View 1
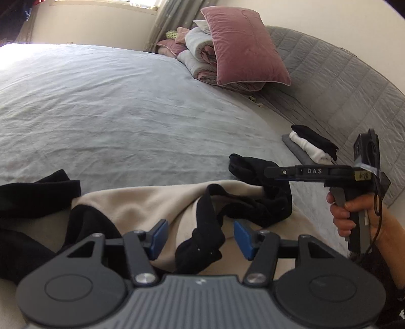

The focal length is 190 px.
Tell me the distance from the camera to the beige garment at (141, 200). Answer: 22.2 centimetres
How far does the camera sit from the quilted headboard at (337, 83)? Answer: 78.3 centimetres
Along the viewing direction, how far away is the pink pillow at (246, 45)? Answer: 78.7 centimetres
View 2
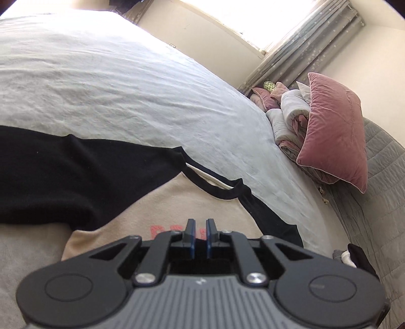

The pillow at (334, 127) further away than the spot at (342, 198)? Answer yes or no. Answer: no
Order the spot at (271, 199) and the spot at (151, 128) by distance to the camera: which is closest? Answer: the spot at (151, 128)
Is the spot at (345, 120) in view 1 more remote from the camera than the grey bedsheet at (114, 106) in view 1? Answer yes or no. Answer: yes
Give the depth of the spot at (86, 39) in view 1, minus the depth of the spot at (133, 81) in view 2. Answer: 106.2 centimetres
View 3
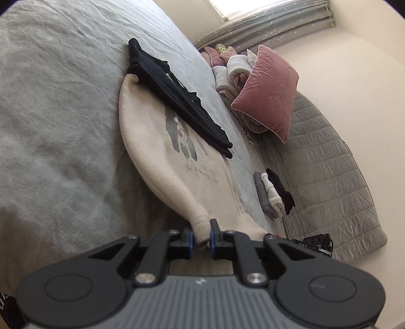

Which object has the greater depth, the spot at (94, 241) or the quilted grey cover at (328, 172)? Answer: the quilted grey cover at (328, 172)
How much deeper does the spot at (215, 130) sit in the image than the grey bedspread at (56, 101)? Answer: 42.4 centimetres
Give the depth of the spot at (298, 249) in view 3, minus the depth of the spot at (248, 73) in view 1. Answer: -76.3 centimetres
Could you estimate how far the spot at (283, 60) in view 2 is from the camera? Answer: 177.2 centimetres
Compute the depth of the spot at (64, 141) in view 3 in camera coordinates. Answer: 13.4 centimetres
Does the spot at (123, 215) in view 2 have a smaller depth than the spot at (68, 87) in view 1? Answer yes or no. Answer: yes
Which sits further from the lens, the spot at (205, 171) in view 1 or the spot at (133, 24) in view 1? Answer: the spot at (133, 24) in view 1
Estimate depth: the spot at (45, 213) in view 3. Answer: 9.7 centimetres
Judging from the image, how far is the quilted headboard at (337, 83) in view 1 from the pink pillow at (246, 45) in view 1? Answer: 57.1 centimetres
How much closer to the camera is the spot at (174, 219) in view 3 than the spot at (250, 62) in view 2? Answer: 175.7 centimetres
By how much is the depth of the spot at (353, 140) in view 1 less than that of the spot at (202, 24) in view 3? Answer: 115.3 centimetres
